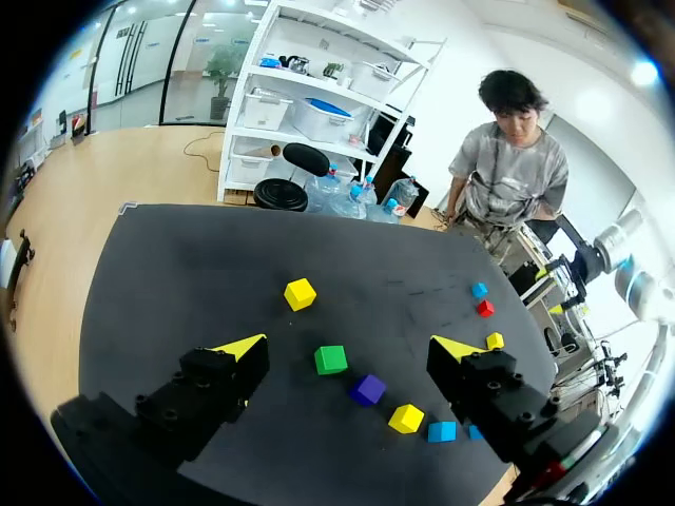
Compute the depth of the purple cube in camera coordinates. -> 23.1 cm
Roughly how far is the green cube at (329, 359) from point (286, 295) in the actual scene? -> 11.0 cm
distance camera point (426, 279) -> 48.2 cm
